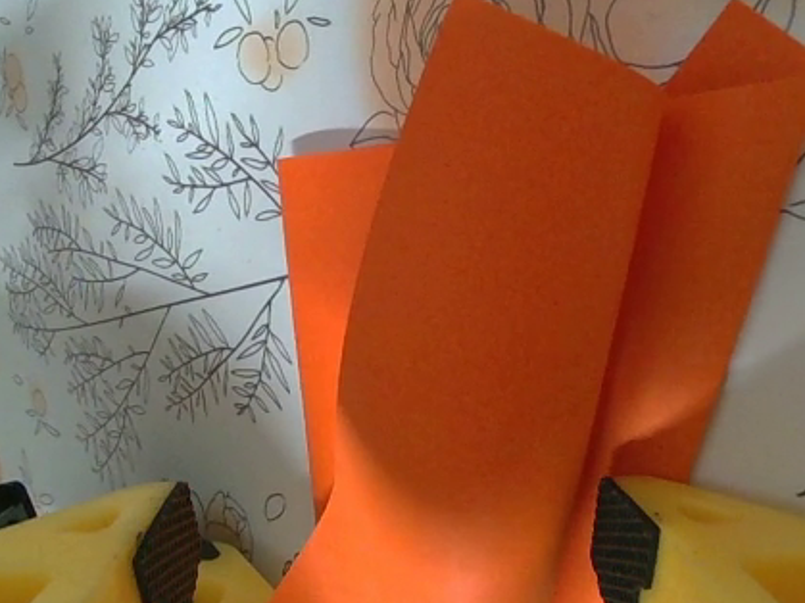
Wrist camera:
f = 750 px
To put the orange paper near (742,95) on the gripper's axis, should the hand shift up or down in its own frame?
up

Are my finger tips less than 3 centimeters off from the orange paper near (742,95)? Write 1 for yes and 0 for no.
0

